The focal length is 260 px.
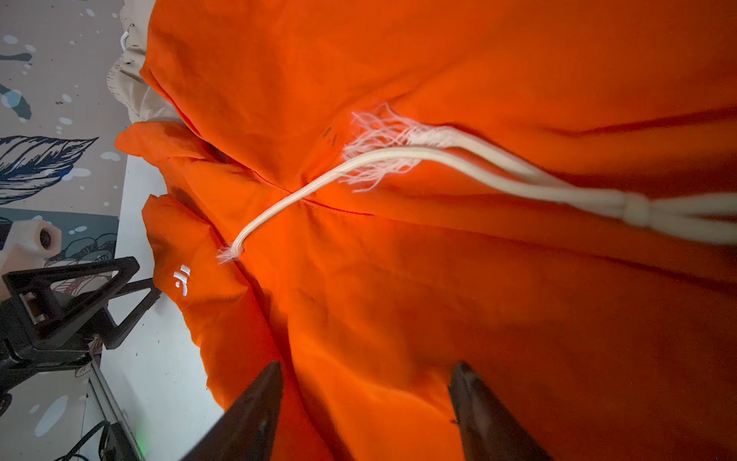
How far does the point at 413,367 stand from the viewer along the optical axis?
11.8cm

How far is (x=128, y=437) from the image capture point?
370mm

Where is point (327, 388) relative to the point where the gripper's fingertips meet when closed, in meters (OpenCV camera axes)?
(-0.022, 0.037, 0.055)

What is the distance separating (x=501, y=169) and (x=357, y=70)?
0.348 feet

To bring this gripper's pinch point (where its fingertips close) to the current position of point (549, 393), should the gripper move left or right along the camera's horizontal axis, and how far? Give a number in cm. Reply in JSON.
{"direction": "right", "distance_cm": 6.8}

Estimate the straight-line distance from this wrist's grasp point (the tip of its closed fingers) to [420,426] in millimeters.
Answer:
51

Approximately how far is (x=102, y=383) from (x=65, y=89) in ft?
1.661

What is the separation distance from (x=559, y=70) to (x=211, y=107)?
23.0cm

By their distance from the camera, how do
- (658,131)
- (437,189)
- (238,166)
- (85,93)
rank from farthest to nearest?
(85,93)
(238,166)
(437,189)
(658,131)

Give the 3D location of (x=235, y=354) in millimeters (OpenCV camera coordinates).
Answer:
(-92, 83, 180)

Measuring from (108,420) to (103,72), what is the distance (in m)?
0.597

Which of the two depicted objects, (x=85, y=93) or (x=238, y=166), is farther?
(x=85, y=93)

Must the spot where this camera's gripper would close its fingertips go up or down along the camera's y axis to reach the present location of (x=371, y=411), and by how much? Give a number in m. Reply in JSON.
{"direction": "down", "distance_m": 0.041}

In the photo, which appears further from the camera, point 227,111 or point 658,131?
point 227,111

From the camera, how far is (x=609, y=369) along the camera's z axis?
8.7cm

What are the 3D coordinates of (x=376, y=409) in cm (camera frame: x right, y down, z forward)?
(0.5, 8.9, 13.4)

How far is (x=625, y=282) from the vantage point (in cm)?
8.5

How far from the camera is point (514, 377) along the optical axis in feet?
0.329

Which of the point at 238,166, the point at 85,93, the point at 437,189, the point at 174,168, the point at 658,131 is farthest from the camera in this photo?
the point at 85,93

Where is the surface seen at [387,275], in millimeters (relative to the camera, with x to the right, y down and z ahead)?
(11, 23, 131)

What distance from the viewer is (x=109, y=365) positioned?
0.454m

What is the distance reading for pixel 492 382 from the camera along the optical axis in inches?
4.08

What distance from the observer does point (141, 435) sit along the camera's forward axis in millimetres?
344

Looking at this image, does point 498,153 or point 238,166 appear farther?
point 238,166

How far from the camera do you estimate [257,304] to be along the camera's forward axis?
207mm

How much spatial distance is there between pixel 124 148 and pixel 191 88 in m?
0.153

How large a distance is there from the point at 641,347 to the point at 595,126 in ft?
0.227
